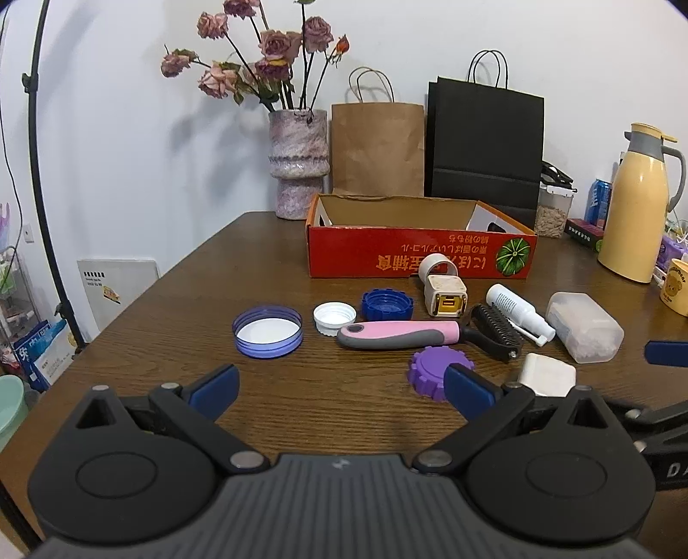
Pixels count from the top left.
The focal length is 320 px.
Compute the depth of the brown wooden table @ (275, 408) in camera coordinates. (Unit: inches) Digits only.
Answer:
8.9
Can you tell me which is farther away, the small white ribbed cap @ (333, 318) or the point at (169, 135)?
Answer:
point at (169, 135)
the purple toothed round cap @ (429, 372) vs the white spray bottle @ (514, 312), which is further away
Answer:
white spray bottle
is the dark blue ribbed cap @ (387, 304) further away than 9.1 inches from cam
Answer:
yes
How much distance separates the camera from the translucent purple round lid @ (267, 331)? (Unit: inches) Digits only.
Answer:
11.8
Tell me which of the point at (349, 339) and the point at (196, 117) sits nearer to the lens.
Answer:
point at (349, 339)
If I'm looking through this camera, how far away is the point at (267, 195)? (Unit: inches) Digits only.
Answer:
30.9
